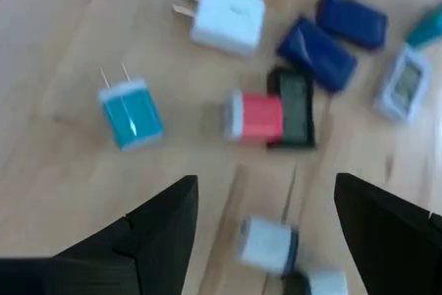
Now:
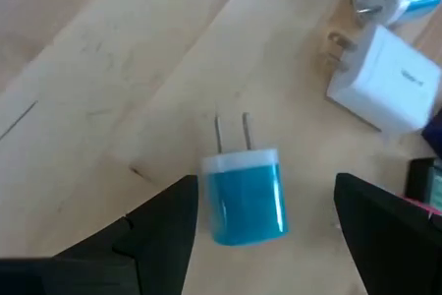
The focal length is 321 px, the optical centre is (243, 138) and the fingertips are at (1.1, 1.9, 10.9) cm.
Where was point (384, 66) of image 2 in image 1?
[215, 7]
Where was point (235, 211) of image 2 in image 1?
[124, 124]
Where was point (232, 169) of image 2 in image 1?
[116, 97]
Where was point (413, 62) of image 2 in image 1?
[238, 0]
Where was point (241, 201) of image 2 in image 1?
[127, 115]
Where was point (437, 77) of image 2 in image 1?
[262, 7]
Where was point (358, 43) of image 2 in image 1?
out of view
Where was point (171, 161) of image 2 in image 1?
[81, 107]
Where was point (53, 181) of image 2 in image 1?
[0, 140]
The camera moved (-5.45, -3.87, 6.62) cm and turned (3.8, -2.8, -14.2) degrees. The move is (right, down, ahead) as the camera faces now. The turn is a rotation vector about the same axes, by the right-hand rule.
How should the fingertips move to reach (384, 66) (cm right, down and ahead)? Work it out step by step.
Match in image 1: (215, 7)
Lens distortion: small
Without the rotation = (215, 7) rotated by (-3.8, 2.8, 14.2) degrees = (261, 30)
Disparity in x = 261 - 384 = -123 px
Pixels from centre = 261 - 243 = 18 px
Depth = (focal length × move right - pixels from centre × move ahead) / disparity = (321 × (-5.45) - 18 × 6.62) / (-123) = (-1749.45 - 119.16) / (-123) = -1868.61 / (-123) = 15.2 cm
Right of the camera ≈ 6.8 cm
Down from the camera ≈ -3.5 cm
From the fingertips = (right, down, depth) - fingertips = (6.8, -3.5, 15.2) - (1.1, 1.9, 10.9) = (5.7, -5.4, 4.3) cm
Between the fingers? no
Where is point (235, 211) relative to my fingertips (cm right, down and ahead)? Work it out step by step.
Match in image 1: (124, 124)
Lens distortion: small
Without the rotation = (124, 124) rotated by (-3.8, 2.8, 14.2) degrees = (146, 119)
Disparity in y = 119 - 211 = -92 px
Pixels from centre = 119 - 138 = -19 px
Depth = (focal length × move down - pixels from centre × move ahead) / disparity = (321 × (-3.87) - (-19) × 6.62) / (-92) = (-1242.27 - (-125.78)) / (-92) = -1116.49 / (-92) = 12.1 cm
Right of the camera = (x - centre x) × depth / focal length = (235 - 243) × 12.1 / 321 = -0.3 cm
Down from the camera = (y - centre y) × depth / focal length = (211 - 138) × 12.1 / 321 = 2.8 cm
From the fingertips = (right, down, depth) - fingertips = (-0.3, 2.8, 12.1) - (1.1, 1.9, 10.9) = (-1.4, 0.9, 1.2) cm
Between the fingers? maybe
